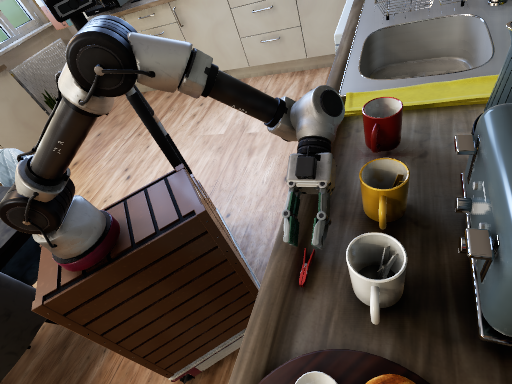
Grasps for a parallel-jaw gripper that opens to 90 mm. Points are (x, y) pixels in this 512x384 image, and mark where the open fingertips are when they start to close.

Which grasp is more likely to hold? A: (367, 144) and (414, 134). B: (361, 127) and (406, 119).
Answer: B

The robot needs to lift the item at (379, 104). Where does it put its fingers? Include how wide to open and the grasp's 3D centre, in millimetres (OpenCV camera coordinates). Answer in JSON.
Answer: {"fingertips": [[362, 128], [405, 116]], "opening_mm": 90, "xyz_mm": [274, -149, 655]}

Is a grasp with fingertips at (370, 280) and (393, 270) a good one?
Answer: No

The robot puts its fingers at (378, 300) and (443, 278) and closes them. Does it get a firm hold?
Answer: No

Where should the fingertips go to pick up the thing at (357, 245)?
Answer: [[351, 285], [410, 262]]

